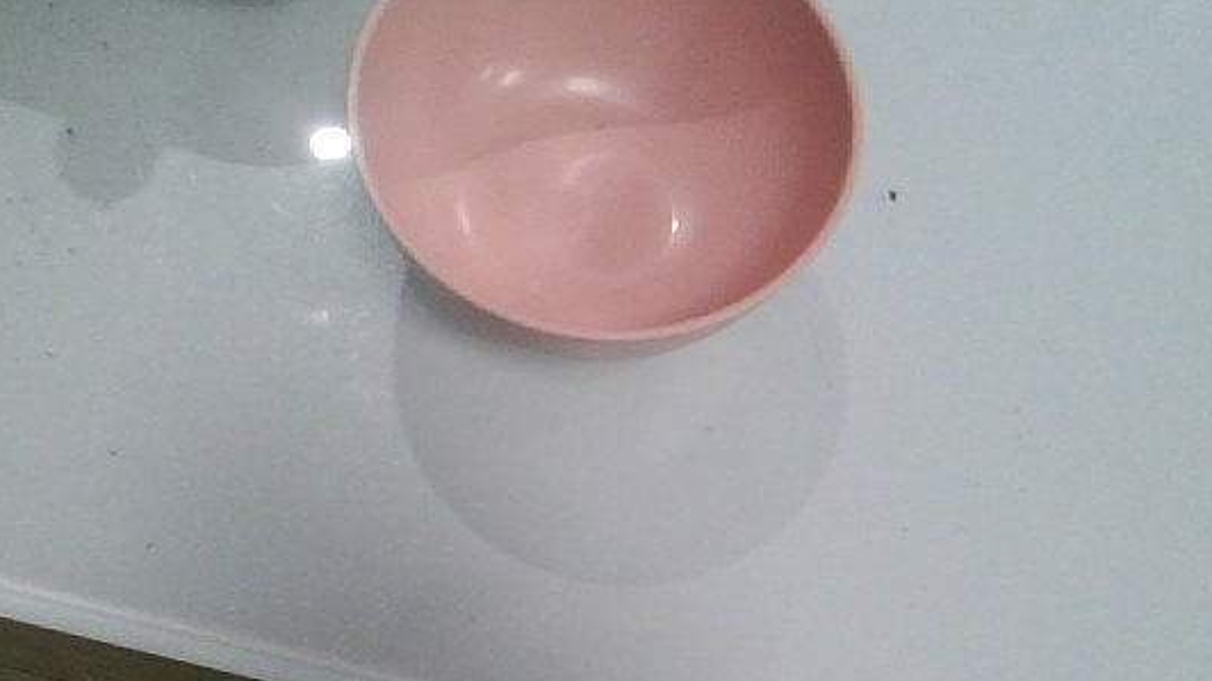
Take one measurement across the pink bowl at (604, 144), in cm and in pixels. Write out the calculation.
Real size ≈ 13.0 cm
Edge pixels: (356, 151), (855, 151)
Size in the image = 855 - 356 = 499 px
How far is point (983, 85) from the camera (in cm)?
37.4
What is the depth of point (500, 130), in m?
0.34
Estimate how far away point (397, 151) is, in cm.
31.4
